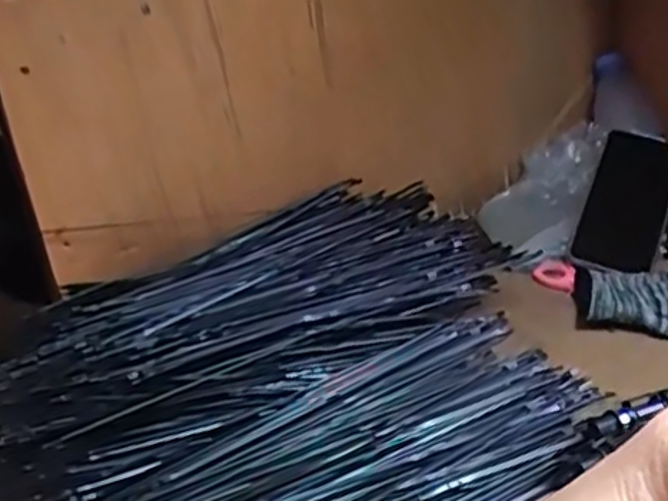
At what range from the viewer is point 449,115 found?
78.3cm

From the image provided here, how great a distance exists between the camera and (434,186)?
2.738ft

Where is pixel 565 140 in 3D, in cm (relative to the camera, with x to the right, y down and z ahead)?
(23.5, -11.1, 81.2)

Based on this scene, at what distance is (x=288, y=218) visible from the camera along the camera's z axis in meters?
0.68

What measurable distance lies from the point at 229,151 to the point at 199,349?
0.21 m

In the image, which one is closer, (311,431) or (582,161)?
(311,431)

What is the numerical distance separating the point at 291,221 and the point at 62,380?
224mm

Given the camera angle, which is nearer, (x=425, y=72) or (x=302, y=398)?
(x=302, y=398)

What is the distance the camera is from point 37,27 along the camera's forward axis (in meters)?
0.57

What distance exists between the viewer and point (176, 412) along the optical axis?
0.54 metres

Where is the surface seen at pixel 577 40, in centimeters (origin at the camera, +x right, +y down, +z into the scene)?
(25.0, -21.5, 82.1)

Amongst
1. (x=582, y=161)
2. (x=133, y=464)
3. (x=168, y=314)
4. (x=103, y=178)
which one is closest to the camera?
(x=133, y=464)

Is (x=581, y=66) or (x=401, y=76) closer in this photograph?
(x=401, y=76)

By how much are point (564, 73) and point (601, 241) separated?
0.647 feet

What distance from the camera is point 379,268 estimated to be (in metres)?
0.62

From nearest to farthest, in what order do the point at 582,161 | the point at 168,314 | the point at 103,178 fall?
the point at 168,314, the point at 103,178, the point at 582,161

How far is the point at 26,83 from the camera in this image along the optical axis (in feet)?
2.01

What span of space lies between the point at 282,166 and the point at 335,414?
0.888 ft

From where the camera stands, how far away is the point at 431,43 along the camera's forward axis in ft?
2.37

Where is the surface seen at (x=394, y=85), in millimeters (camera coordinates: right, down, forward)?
(55, -150, 732)

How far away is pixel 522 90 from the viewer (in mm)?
818

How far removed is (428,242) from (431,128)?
0.18 meters

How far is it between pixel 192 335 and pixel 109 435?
84 millimetres
